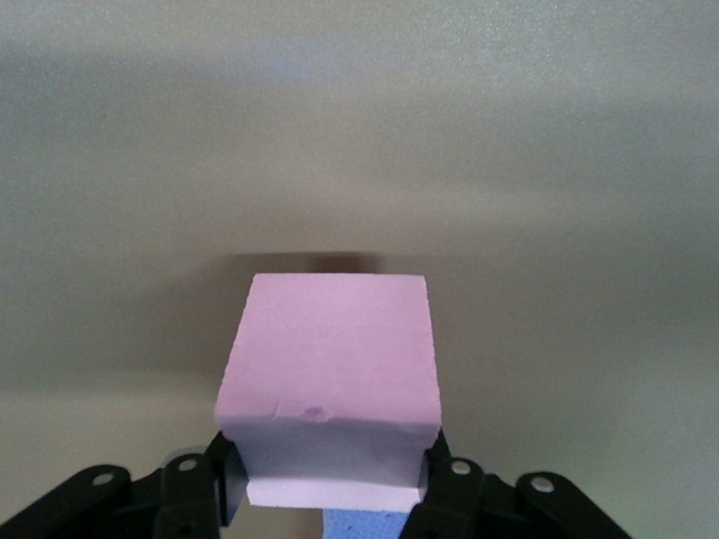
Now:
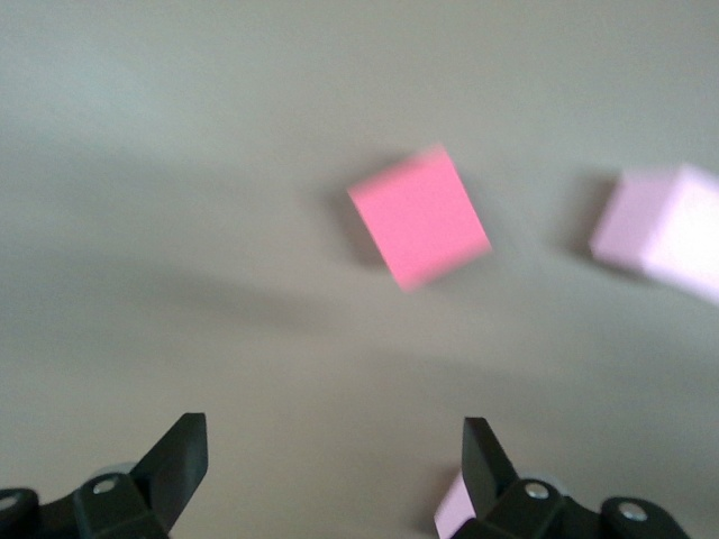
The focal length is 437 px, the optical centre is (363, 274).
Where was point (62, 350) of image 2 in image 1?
out of view
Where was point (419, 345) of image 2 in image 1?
[231, 28]
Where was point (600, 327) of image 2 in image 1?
out of view
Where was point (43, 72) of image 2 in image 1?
out of view
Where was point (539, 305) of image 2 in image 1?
out of view
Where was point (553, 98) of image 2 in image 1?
out of view
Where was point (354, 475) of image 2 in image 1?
[193, 322]
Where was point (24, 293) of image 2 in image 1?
out of view
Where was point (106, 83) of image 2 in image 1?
out of view
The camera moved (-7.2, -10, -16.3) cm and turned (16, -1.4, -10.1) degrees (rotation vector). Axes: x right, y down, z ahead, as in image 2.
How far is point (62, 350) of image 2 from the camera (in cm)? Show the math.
In image 1: out of view, so can't triangulate
Depth by eye ≈ 32.4 cm
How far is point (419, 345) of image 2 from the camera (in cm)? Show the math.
In image 1: (231, 28)
Lens distortion: small
Corrected for the turn = (231, 28) rotated by (-16, 1.4, 10.1) degrees = (286, 155)
Disparity in y = 155 - 345 = -190 px
Pixels from centre = 155 - 274 = -119 px
Depth = (focal length · move down - pixels from centre · move ahead) / disparity = (437 · (-10) - (-119) · (-16.3)) / (-190) = (-4370 - 1939.7) / (-190) = -6309.7 / (-190) = 33.2 cm
